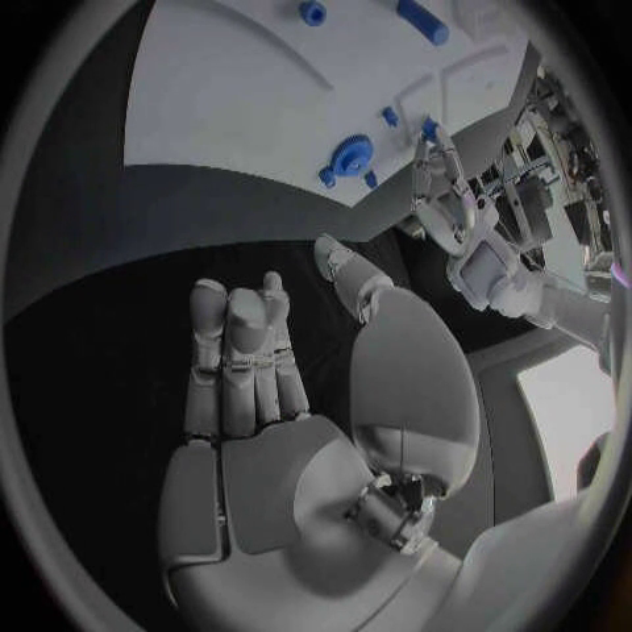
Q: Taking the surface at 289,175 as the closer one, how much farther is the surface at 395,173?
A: 3.9 inches
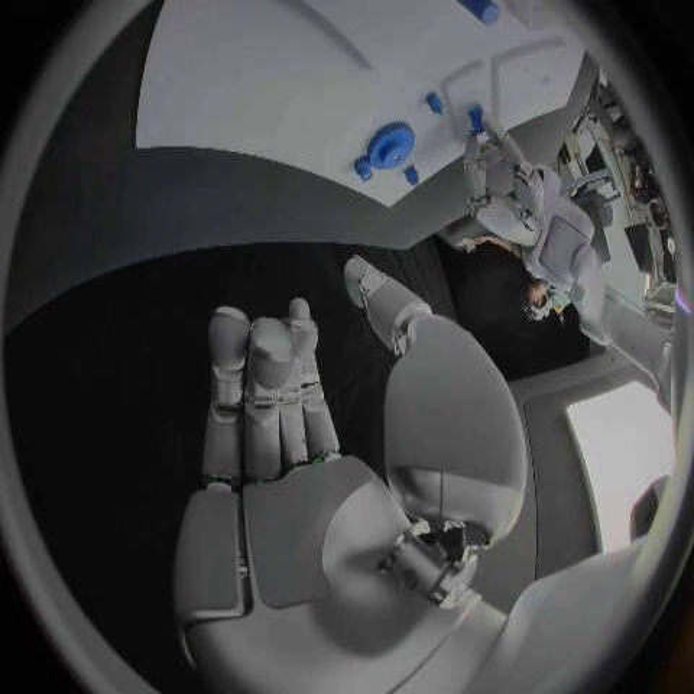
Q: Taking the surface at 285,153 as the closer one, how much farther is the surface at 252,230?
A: 3.8 inches
